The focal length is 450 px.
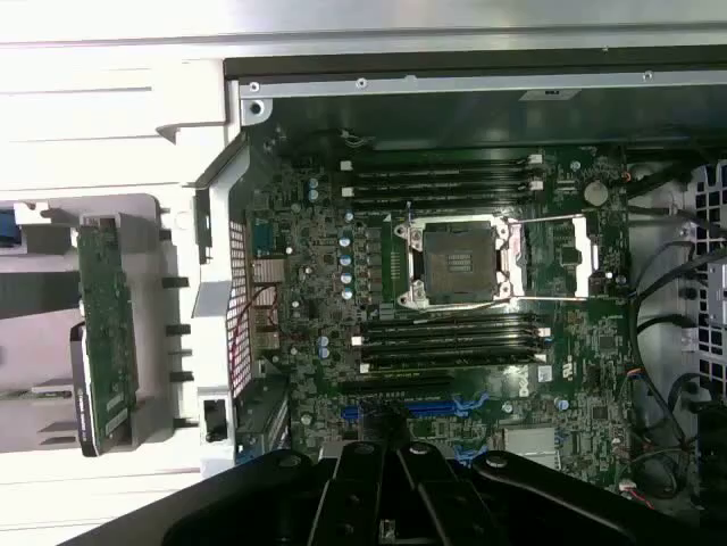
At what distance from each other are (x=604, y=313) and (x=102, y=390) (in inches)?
15.18

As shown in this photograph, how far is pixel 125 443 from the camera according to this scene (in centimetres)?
32.9

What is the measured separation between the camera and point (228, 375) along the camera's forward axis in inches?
8.27

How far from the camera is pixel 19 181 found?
14.53 inches

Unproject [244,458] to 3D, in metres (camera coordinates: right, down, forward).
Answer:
(-0.064, 0.098, 0.241)

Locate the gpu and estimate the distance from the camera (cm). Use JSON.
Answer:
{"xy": [109, 325], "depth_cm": 31.7}

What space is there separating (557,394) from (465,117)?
0.780 feet

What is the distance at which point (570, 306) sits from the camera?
364 mm

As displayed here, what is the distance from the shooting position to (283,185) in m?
0.35

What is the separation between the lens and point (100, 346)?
30.5cm

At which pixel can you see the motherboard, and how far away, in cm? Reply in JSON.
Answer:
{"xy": [454, 284], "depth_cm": 36.0}

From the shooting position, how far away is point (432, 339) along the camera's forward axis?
14.21 inches

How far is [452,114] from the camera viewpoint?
25.8cm

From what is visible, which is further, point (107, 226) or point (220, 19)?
point (220, 19)

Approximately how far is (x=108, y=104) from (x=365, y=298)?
0.27 metres

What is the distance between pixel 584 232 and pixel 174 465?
0.38m

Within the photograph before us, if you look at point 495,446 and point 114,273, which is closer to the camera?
point 114,273

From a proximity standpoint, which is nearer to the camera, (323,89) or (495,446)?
(323,89)

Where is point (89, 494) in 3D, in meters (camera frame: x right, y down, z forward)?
(-0.233, 0.184, 0.376)
